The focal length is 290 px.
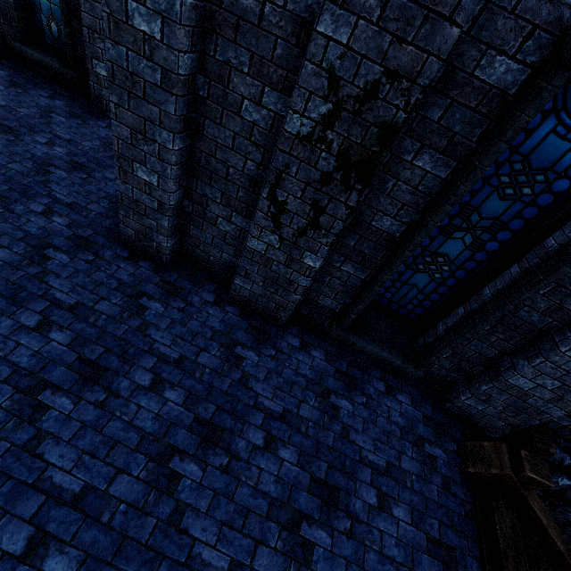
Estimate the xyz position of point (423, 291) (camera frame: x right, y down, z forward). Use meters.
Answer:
(2.01, 0.08, 4.16)

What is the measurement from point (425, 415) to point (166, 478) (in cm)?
366

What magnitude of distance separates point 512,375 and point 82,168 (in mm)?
7744

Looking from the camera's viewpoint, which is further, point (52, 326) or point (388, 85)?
point (52, 326)

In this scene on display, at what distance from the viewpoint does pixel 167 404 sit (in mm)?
3262

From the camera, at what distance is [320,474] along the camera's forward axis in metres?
3.33

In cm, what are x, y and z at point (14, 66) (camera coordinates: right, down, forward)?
(-659, -533, 695)

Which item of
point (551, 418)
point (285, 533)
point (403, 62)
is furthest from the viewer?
point (551, 418)

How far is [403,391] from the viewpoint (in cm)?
454

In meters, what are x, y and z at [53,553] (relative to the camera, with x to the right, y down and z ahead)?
(-1.86, 2.14, 2.28)

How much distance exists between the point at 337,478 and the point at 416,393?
2012mm

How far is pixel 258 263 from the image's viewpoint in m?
3.87

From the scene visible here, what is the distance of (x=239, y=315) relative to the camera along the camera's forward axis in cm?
441

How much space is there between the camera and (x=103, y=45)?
19.4ft

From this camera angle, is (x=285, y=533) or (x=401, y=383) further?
(x=401, y=383)

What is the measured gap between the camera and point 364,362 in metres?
4.64

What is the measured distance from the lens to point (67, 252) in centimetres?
411

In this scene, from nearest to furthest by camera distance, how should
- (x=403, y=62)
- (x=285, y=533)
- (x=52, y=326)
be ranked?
(x=403, y=62) < (x=285, y=533) < (x=52, y=326)

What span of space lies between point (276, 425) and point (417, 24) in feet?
13.2

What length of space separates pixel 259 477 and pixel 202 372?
136cm

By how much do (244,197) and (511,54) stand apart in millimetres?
2755

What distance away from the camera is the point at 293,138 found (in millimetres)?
2740

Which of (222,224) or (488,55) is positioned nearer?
(488,55)
